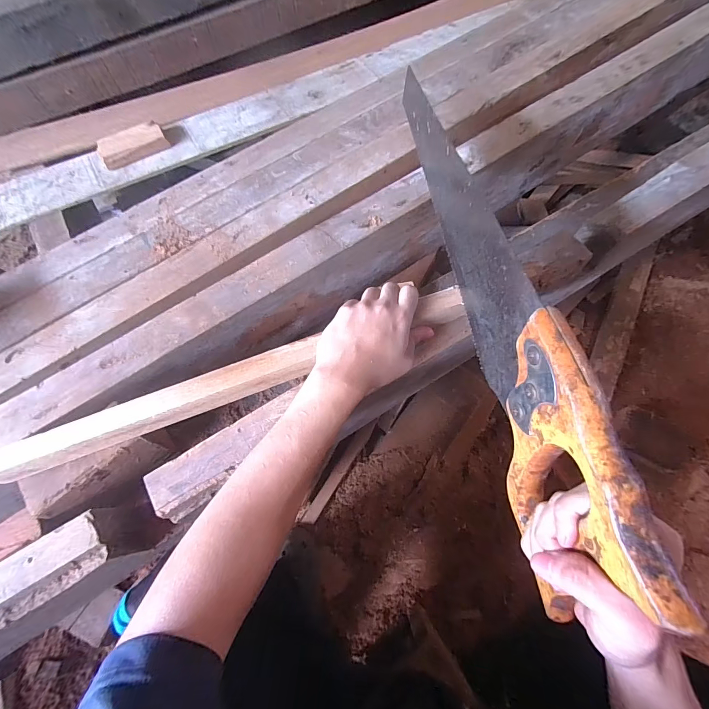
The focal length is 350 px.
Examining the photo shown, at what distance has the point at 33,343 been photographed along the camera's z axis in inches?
15.71

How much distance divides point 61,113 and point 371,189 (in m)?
0.792

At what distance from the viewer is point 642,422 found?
695 millimetres

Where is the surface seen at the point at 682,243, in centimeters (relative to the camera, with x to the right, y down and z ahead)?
(82.2, -27.8, 88.0)

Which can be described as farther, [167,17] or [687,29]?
[167,17]

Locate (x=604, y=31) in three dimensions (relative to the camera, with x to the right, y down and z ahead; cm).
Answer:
(41.9, -54.2, 59.0)

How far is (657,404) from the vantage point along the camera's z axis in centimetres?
75.3

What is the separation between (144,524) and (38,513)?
9.7 centimetres

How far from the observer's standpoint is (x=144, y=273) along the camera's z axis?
43.3cm

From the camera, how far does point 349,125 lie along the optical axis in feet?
1.711

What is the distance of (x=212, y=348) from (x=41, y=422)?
184mm

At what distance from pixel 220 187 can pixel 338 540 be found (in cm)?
62.9

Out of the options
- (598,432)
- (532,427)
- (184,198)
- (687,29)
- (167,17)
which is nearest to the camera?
(598,432)

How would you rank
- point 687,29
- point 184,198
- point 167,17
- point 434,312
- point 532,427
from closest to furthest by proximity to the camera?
point 532,427 → point 434,312 → point 184,198 → point 687,29 → point 167,17

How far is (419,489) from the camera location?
0.689 m

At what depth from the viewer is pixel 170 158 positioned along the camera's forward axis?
0.709 m

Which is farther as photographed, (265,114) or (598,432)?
(265,114)

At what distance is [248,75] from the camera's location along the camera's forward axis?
0.877 metres

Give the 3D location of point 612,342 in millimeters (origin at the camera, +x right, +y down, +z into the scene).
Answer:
(568, -27, 775)

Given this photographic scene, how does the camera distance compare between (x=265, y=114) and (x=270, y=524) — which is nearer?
(x=270, y=524)

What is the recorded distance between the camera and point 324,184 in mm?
477

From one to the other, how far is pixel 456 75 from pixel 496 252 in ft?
1.557

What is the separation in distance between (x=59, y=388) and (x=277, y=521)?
302mm
